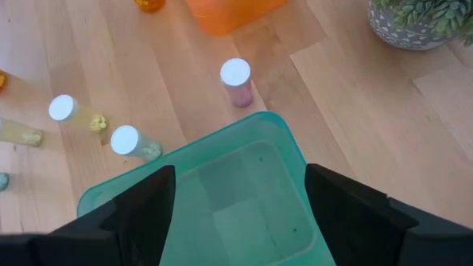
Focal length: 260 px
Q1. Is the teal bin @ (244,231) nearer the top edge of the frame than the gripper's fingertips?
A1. no

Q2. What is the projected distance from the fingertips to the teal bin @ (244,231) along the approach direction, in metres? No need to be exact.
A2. 0.10m

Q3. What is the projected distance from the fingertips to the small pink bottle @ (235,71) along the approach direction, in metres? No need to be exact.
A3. 0.13m

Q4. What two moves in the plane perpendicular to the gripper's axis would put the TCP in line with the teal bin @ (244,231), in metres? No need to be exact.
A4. 0.01m right, then 0.12m down

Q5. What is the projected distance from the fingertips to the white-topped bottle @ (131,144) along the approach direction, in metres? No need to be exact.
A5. 0.11m

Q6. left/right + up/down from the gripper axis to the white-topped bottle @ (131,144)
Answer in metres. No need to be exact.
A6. 0.09m left, then 0.03m down

